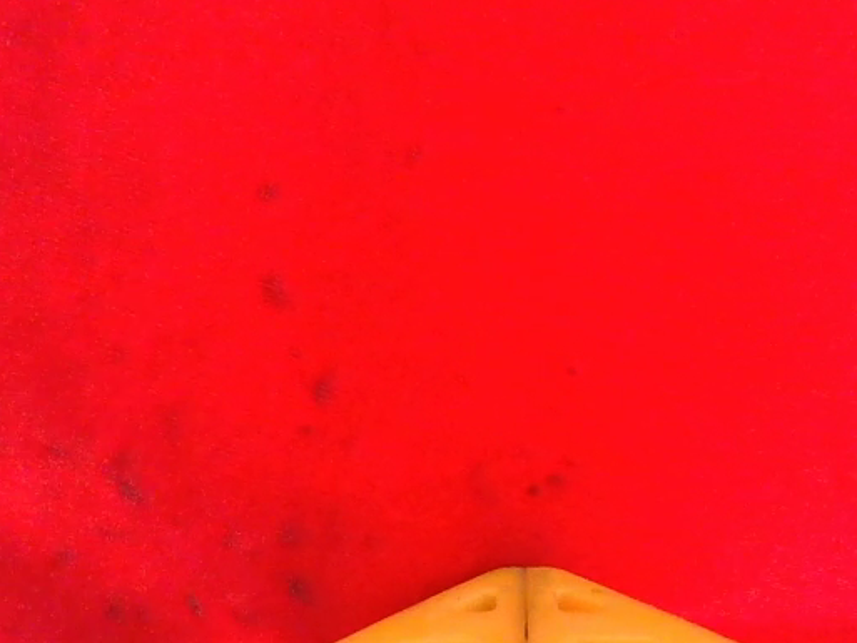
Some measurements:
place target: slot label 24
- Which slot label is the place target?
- Slot 24
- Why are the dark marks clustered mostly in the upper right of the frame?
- They aren't; most of the dark marks are on the left and lower parts.
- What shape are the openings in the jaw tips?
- Small rounded teardrops
- Tell me the distance from the viewpoint to the red cloth at (x=530, y=256).
- 3.1 inches.
- To aim at the red cloth at (x=530, y=256), where should the TCP go, across and up or down?
- Right by 0.0 inches, then up by 1.9 inches.
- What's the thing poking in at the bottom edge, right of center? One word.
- Gripper
